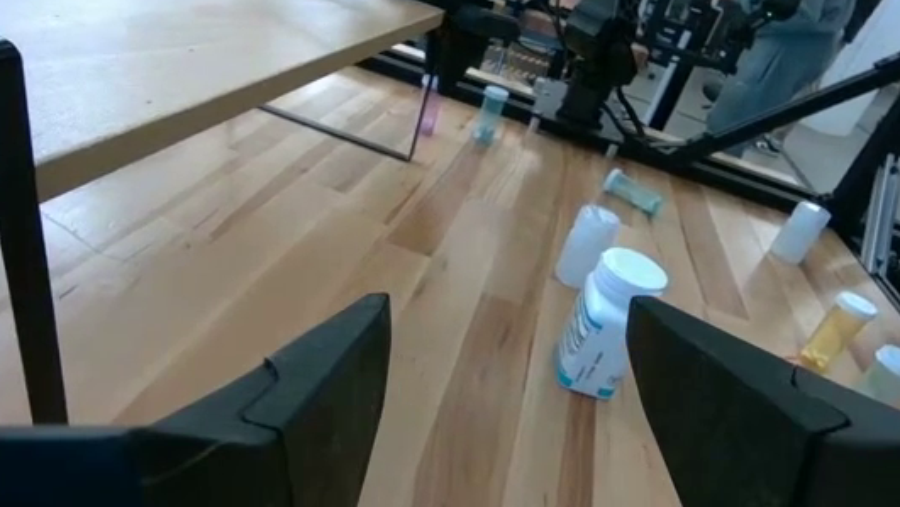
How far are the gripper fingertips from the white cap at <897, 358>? 36.5 cm
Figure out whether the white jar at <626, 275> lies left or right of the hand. Right
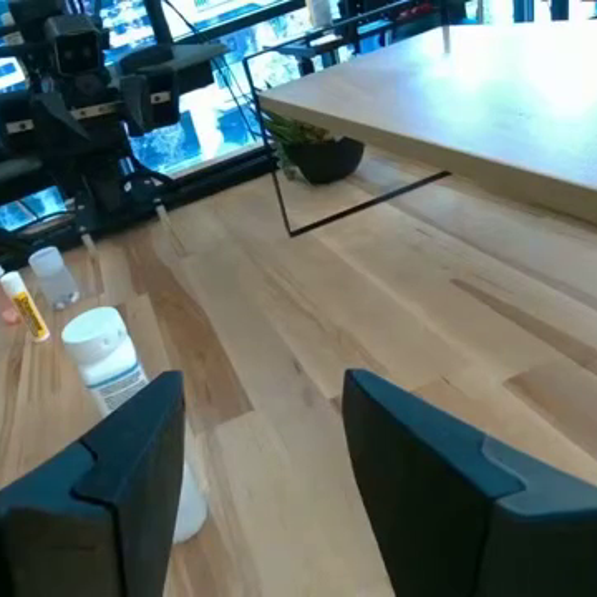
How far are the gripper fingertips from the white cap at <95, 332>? 24.4 cm
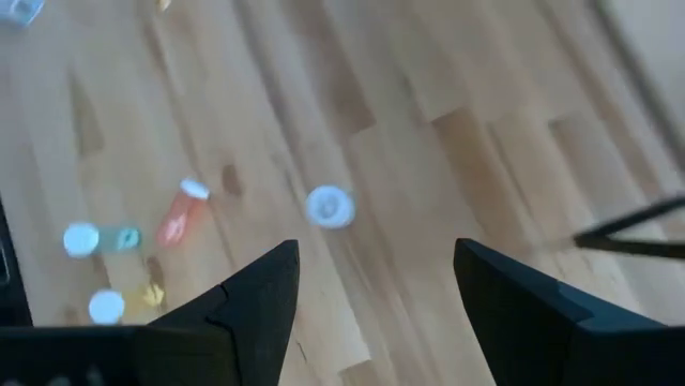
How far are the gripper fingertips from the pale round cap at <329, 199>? 15.9 cm
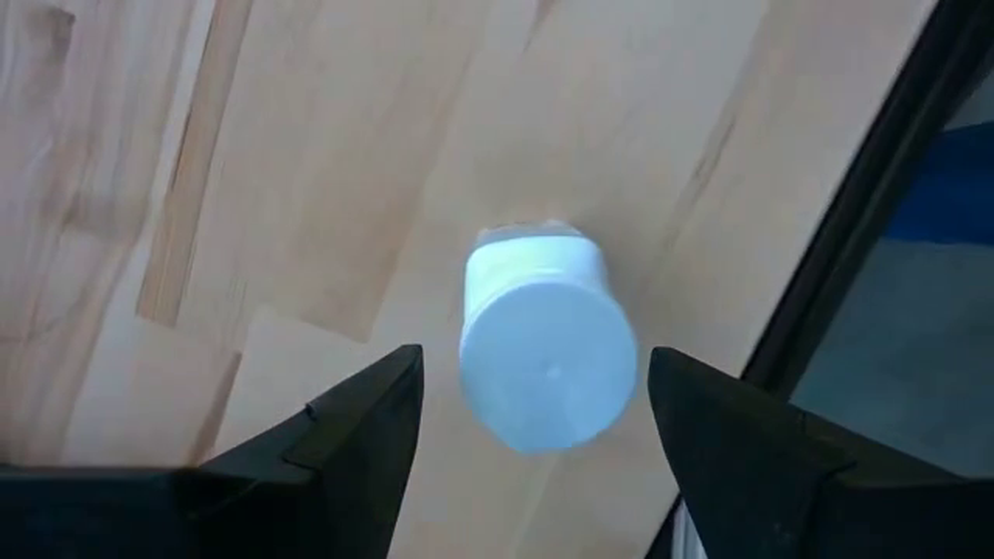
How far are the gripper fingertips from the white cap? 0.5 cm
